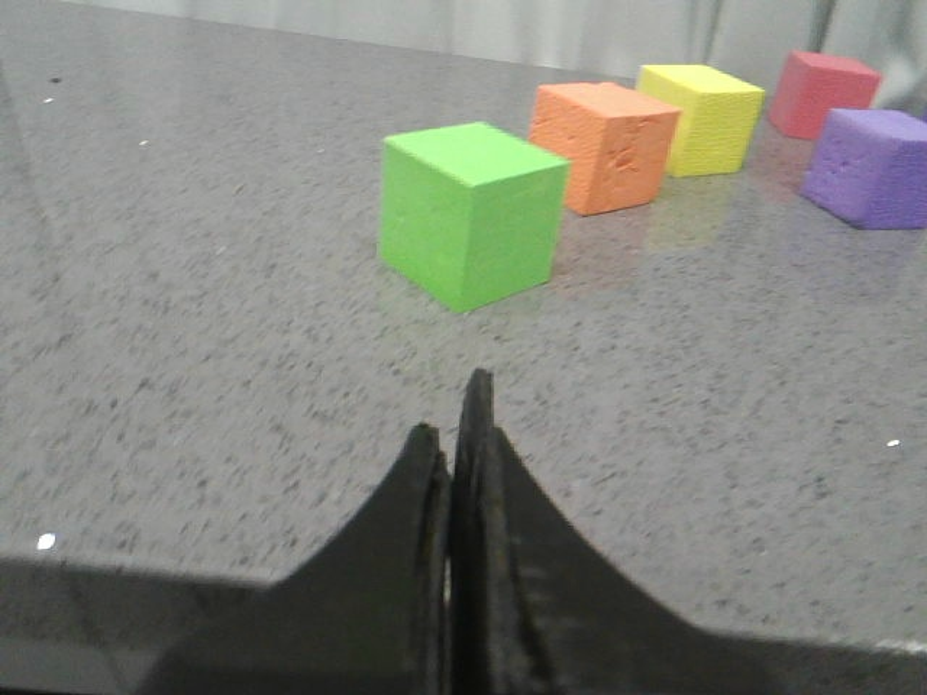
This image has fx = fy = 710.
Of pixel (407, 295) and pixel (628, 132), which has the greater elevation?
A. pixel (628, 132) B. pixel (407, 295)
A
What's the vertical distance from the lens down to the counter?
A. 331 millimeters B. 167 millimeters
B
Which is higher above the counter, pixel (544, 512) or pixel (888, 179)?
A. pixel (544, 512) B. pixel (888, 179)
A
